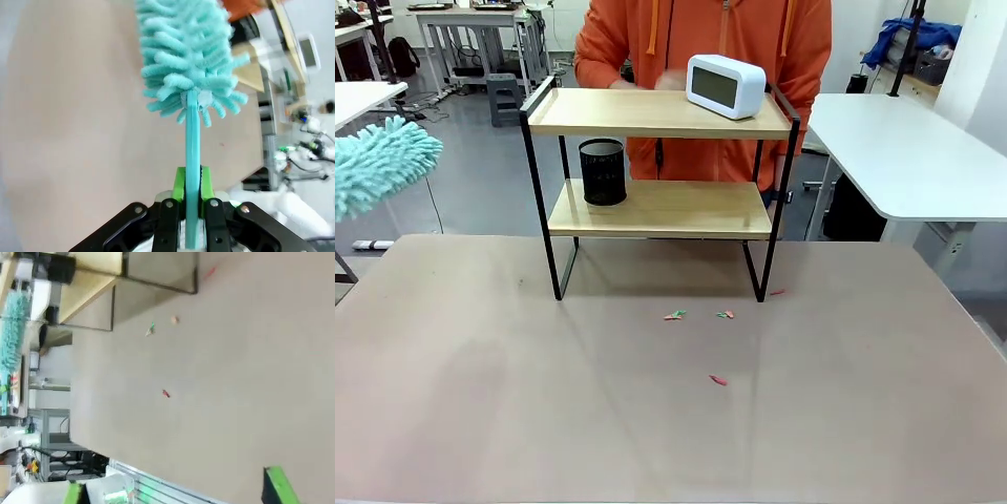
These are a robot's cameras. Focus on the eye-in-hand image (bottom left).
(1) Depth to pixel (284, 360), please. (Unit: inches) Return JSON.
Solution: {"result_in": 16.8}
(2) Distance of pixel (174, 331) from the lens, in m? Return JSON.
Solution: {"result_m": 0.662}
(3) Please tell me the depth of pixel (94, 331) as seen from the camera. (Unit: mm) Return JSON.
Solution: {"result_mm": 1066}
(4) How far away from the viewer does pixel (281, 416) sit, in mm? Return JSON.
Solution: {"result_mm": 426}
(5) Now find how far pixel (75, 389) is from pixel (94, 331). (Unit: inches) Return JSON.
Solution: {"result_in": 10.6}
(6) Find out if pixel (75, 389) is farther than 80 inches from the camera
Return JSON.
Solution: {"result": false}
